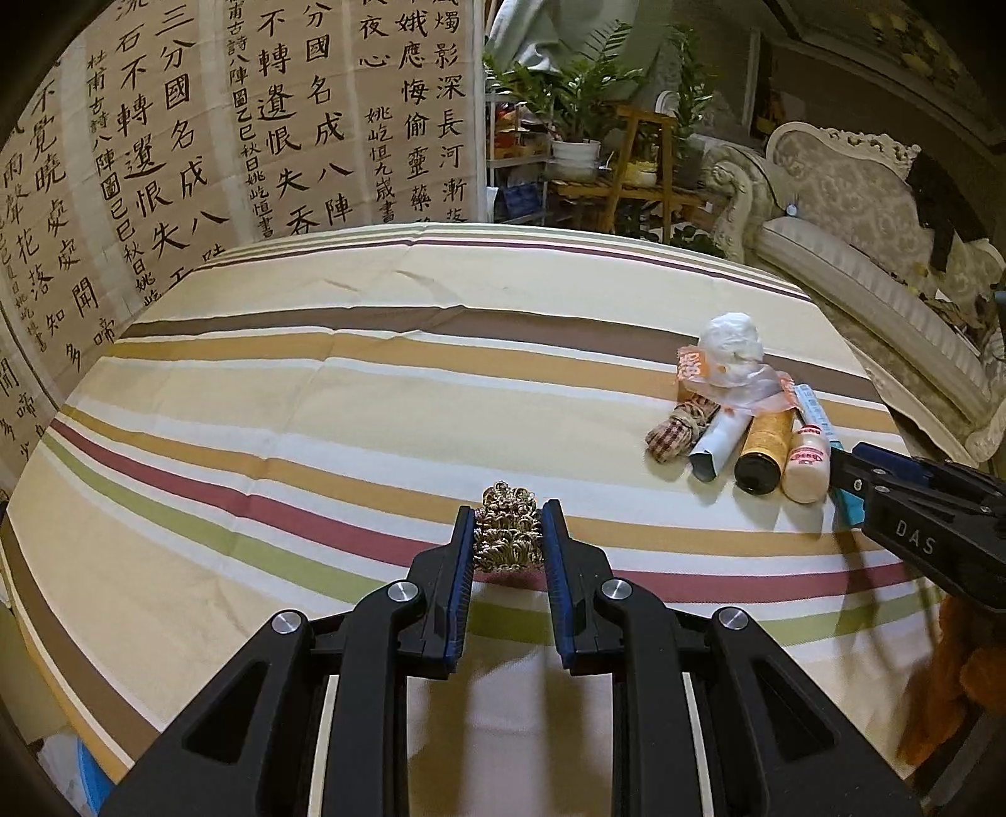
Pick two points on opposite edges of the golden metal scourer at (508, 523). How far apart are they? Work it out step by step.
True size ~ 2.8 cm
Endpoints: (508, 483), (508, 572)
Apparent size = 572 - 483 = 89 px
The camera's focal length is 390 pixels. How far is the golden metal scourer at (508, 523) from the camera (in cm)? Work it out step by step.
Depth = focal length * true size / apparent size = 390 * 2.8 / 89 = 12.3 cm
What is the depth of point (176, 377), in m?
0.206
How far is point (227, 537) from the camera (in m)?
0.132
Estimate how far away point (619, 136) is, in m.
0.905
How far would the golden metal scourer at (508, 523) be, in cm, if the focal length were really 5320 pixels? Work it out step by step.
Depth = focal length * true size / apparent size = 5320 * 2.8 / 89 = 167.4 cm
